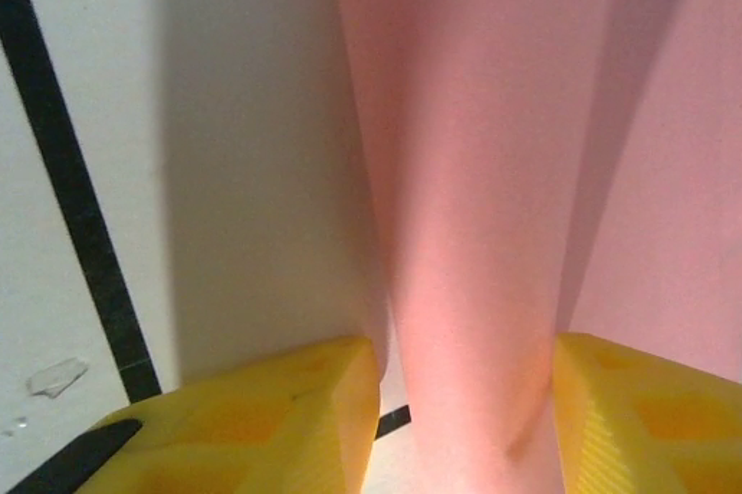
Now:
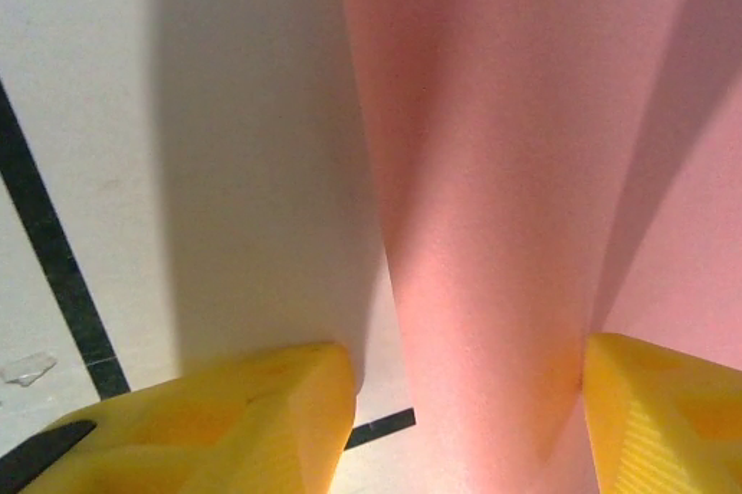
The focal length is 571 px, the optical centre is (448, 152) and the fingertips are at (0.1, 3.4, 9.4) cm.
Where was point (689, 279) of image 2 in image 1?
[638, 271]
